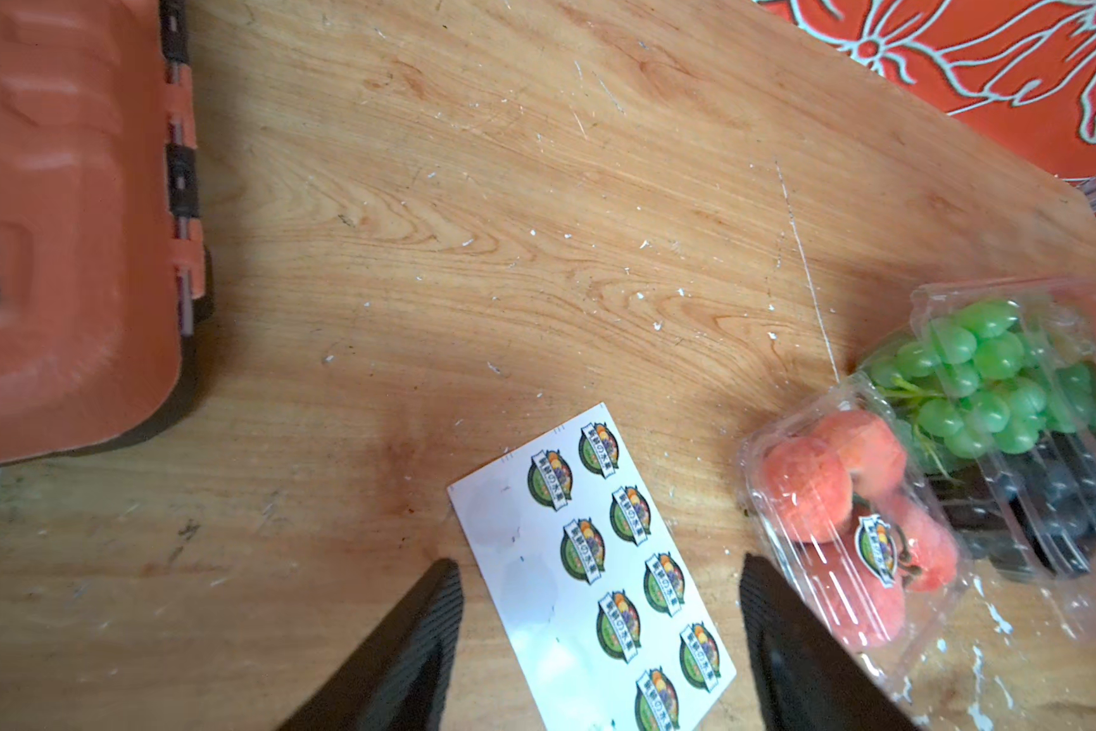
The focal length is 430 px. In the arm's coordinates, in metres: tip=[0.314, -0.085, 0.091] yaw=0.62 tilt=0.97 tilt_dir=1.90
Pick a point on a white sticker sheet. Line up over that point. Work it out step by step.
White sticker sheet: at (540, 603)
Spot straight below the gripper: (517, 569)
Error right in the image: about 0.009 m
Error up in the image: about -0.011 m
Image right, in the arm's axes = (cos(yaw), sin(yaw)) = (cos(0.62), sin(0.62)) = (0.814, 0.581)
Image up, in the arm's axes = (-sin(yaw), cos(yaw)) = (-0.581, 0.814)
Move = error right * image right + error up * image up = 0.009 * (0.814, 0.581) + (-0.011) * (-0.581, 0.814) = (0.014, -0.004) m
Goal = tip + move = (0.314, -0.085) + (0.014, -0.004) = (0.328, -0.089) m
Distance to move = sqrt(0.014^2 + (-0.004)^2) = 0.015 m
Lined up before moving (within 0.02 m)? 0.015 < 0.02, so yes
